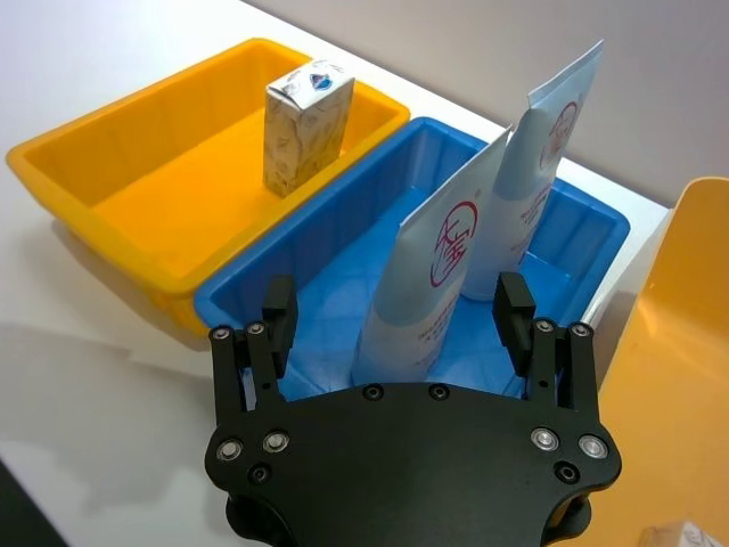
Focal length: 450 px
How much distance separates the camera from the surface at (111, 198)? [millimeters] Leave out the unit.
389
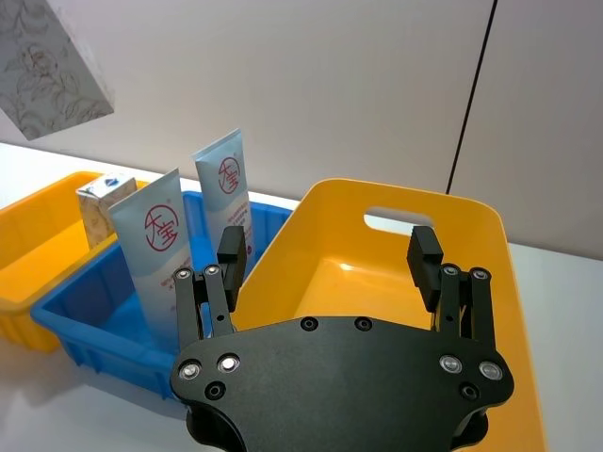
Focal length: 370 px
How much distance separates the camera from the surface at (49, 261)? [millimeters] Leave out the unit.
469
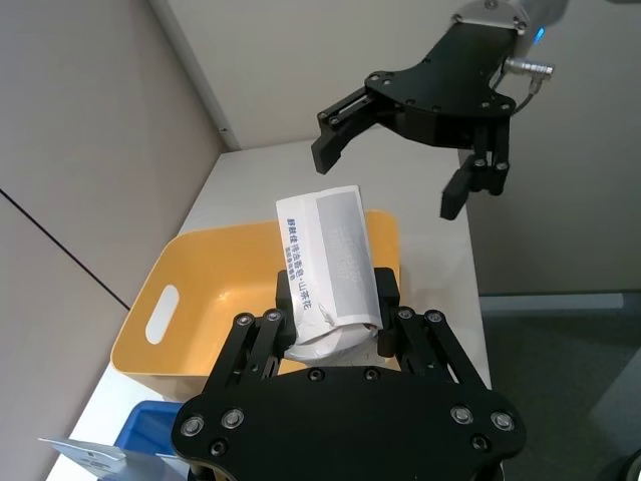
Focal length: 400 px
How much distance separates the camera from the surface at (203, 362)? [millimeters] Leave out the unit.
518
